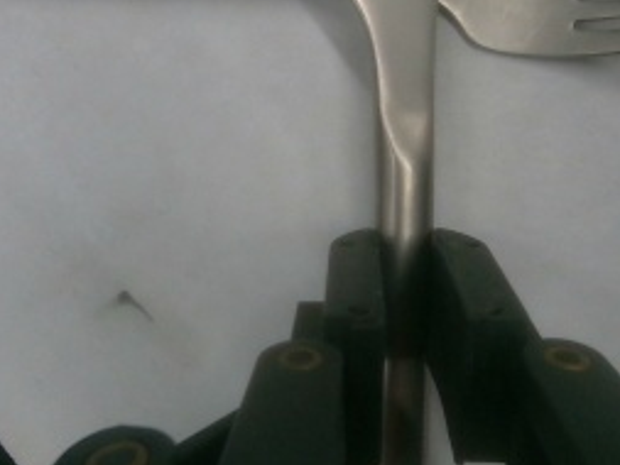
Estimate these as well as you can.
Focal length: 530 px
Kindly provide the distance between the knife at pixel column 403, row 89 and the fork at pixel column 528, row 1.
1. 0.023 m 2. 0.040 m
2
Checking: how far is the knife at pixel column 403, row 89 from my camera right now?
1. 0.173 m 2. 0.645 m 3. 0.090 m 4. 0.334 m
3
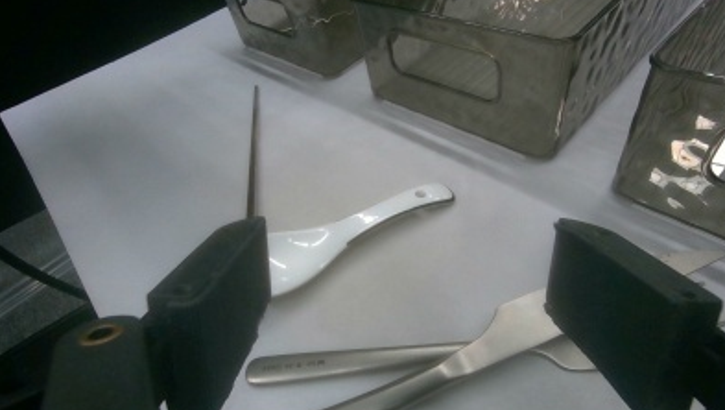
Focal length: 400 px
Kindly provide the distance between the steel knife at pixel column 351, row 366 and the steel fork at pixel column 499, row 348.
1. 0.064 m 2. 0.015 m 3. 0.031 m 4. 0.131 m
1
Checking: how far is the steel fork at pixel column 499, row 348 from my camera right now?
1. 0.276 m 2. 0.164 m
2
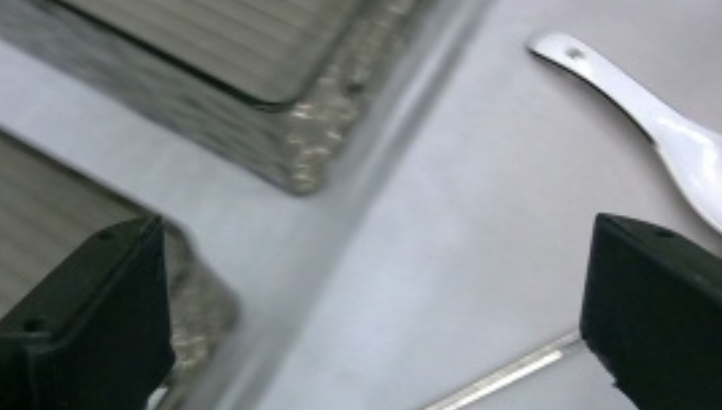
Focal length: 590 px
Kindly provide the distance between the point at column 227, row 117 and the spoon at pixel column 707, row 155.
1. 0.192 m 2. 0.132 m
1
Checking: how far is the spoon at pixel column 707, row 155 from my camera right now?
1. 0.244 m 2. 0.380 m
1
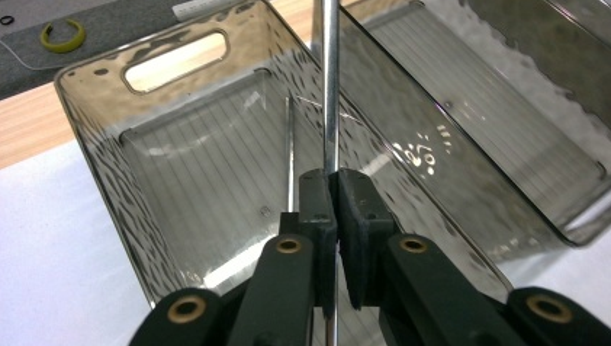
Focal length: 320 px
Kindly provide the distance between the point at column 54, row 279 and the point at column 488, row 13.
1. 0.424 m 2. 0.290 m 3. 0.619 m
1
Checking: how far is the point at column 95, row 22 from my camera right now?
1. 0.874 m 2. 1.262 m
2
